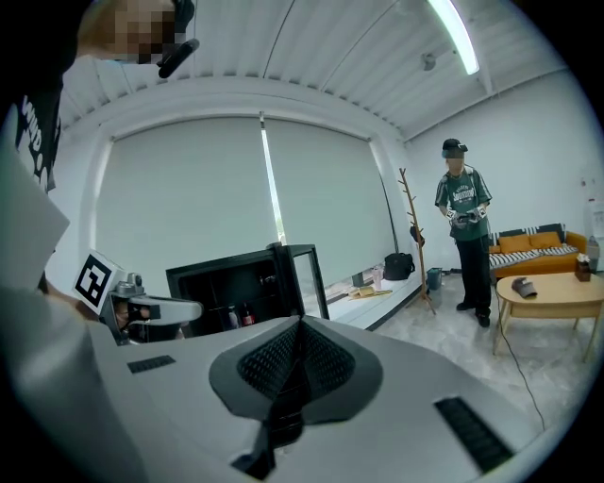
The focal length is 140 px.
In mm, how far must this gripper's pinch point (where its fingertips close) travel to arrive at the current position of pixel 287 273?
319

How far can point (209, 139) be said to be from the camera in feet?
3.32

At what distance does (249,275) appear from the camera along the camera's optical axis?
2.309 feet

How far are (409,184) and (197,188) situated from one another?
287.7 centimetres

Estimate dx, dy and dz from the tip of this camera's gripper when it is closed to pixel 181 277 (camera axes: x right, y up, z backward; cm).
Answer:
(-36.7, -5.2, -25.1)

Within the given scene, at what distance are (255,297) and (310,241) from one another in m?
0.77

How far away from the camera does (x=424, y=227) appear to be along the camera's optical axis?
2018 millimetres

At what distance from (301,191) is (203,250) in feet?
3.35

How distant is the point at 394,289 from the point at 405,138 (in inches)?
113.54

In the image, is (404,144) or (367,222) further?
(404,144)

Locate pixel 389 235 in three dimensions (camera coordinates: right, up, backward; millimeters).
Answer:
(1269, 128, -1870)

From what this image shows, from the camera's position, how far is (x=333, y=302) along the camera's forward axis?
143.9 centimetres

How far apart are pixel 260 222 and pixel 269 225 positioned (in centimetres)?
8.0

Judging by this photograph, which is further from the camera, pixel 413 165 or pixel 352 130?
pixel 413 165

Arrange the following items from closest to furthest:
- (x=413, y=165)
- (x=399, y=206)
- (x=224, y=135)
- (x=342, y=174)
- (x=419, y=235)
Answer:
1. (x=224, y=135)
2. (x=419, y=235)
3. (x=342, y=174)
4. (x=399, y=206)
5. (x=413, y=165)

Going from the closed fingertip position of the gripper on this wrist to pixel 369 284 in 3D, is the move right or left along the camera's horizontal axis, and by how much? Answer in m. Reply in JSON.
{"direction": "right", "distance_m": 0.807}

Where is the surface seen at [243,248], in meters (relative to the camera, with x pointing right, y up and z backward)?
(-0.478, -0.036, -1.102)

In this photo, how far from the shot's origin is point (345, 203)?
1.56 metres

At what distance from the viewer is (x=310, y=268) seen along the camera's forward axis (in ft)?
2.42

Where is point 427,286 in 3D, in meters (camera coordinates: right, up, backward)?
(1.930, -0.651, -1.722)

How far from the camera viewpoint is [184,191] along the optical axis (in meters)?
0.93

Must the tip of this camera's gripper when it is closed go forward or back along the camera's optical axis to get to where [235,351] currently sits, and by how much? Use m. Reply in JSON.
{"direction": "back", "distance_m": 0.044}

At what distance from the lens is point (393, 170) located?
69.62 inches

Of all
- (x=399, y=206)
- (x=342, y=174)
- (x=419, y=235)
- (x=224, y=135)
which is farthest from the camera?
(x=399, y=206)

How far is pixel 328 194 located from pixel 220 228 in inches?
43.91

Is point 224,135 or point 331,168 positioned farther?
point 331,168

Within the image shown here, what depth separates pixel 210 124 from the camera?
1.02 meters
